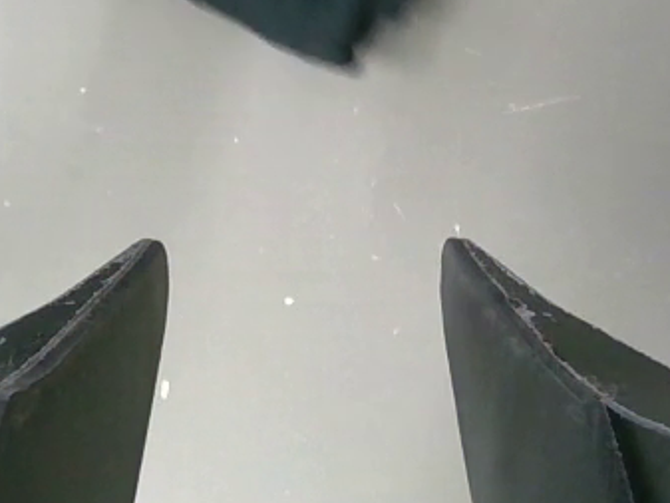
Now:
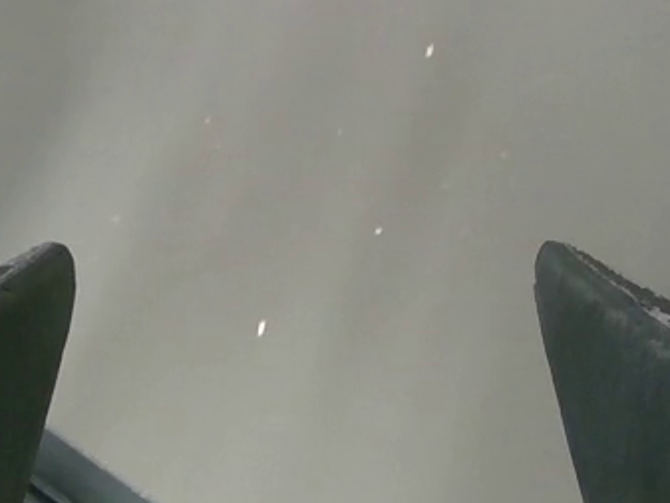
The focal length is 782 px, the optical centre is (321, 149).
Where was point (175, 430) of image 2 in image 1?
hidden
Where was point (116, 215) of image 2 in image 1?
[6, 201]
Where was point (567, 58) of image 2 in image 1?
[567, 80]
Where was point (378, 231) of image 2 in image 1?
[289, 304]
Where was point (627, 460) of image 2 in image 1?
on the gripper
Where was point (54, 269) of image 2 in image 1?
on the gripper
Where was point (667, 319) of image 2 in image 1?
on the gripper
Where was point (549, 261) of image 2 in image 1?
on the gripper
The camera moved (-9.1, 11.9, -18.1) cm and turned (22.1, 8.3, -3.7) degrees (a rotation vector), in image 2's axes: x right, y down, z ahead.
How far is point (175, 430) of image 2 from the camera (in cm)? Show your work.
In image 1: hidden, so can't triangulate
Depth ≈ 45.9 cm
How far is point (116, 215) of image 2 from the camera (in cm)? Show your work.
In image 1: (6, 201)
Lens distortion: small
Corrected for the turn = (6, 201) rotated by (-22.1, -8.3, 3.7) degrees = (-194, 517)
Parallax in x = -194 − 116 = -310 px
Pixels from centre = -194 − 321 = -515 px
Depth = (focal length × move right − pixels from centre × move ahead) / parallax = (782 × (-9.1) − (-515) × (-18.1)) / (-310) = (-7116.2 − 9321.5) / (-310) = -16437.7 / (-310) = 53.0 cm
